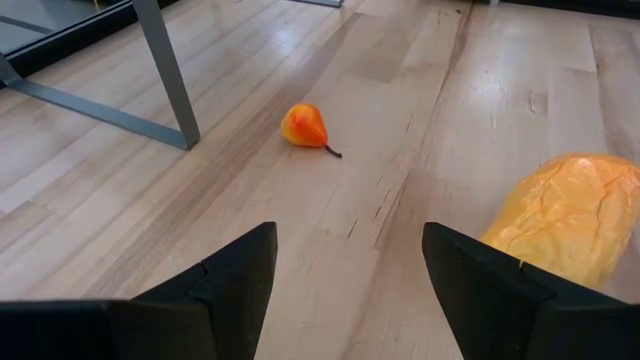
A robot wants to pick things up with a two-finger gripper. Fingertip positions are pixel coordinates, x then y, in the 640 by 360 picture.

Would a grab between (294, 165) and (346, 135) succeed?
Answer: No

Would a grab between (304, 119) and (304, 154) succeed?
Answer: Yes

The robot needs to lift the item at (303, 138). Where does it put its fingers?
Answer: [[278, 150], [328, 123]]

